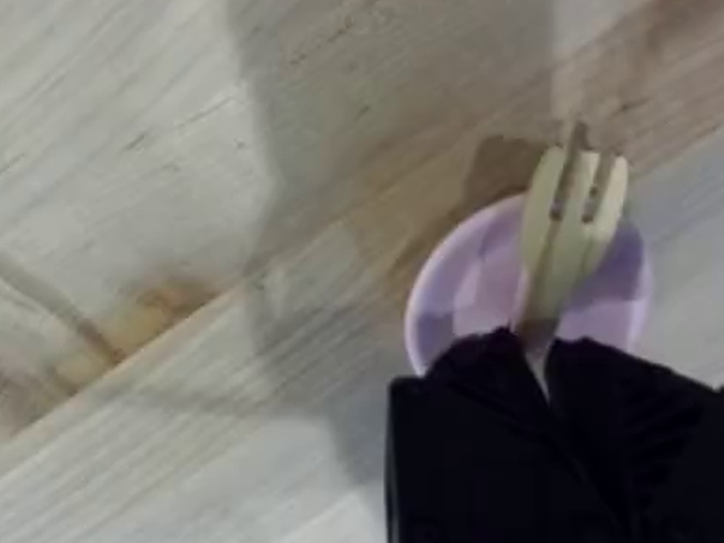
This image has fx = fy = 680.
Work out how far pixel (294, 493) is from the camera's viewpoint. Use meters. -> 0.239 m.
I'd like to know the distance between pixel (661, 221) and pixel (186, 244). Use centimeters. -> 14.7 cm.
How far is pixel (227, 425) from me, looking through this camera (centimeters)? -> 22.2 cm.
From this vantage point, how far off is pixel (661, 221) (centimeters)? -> 21.6 cm.
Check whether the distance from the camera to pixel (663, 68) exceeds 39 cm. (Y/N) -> N.
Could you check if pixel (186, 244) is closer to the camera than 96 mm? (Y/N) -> N.
